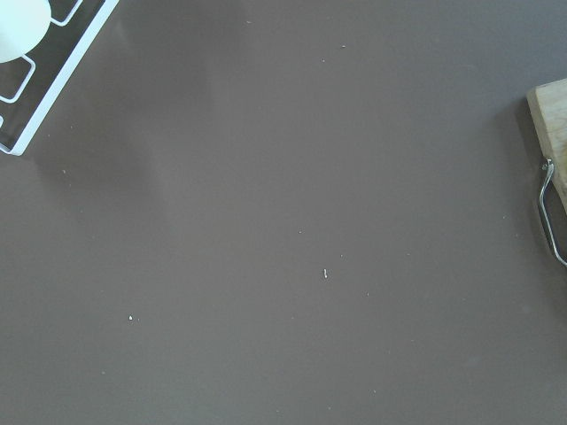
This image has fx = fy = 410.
In this image, is the surface at <135, 240> over 220 millimetres away from the camera?
Yep
Camera distance of the surface at <242, 117>? Measure in mm. A rough figure will do.
378 millimetres
What is the depth value of the surface at <104, 187>? Measure in mm. A rough figure will do.
386 millimetres
distance the surface at <124, 399> and the surface at <104, 187>
Measure in mm. A rough figure will do.
200 millimetres
Estimate, in the real 3D scene, the distance from the surface at <442, 33> to the surface at <76, 58>. Measure in mm. A rough figure will do.
337 millimetres
What distance is the surface at <469, 340> from the camera at? Measure in mm. A rough figure will do.
366 millimetres
Let me check the distance from the surface at <242, 117> to the surface at <469, 340>. Measure in mm. A rough figure will do.
286 millimetres
